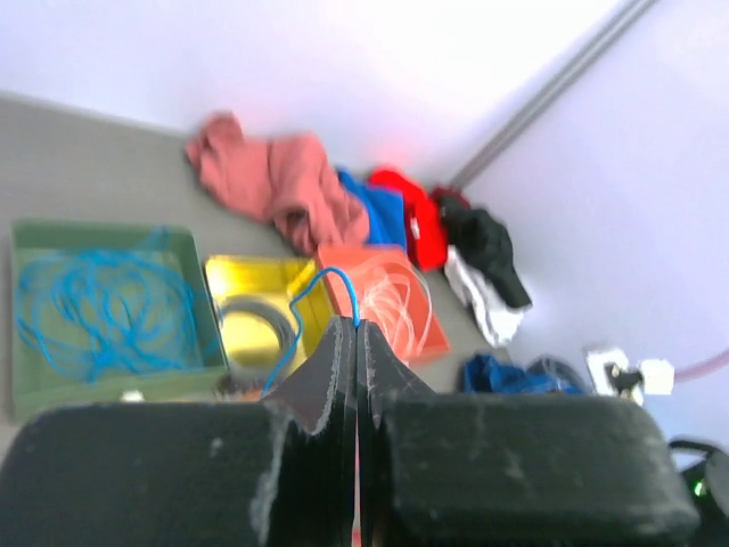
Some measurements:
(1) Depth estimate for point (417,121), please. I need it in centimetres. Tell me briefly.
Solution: Estimated at 87.0 centimetres.
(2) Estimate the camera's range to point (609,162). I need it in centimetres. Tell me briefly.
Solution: About 80.7 centimetres from the camera.
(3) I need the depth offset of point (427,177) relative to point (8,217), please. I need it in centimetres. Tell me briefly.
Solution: 53.7 centimetres farther.
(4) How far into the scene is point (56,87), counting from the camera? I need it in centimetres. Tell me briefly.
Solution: Depth: 59.9 centimetres.
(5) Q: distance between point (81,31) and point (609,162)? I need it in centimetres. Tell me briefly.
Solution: Roughly 84.4 centimetres in a straight line.
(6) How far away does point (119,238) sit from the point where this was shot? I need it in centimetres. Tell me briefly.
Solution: Looks like 52.4 centimetres.
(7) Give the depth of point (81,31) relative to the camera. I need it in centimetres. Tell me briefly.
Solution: 55.1 centimetres, roughly.
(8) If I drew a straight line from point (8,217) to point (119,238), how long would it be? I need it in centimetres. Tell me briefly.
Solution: The distance is about 11.8 centimetres.
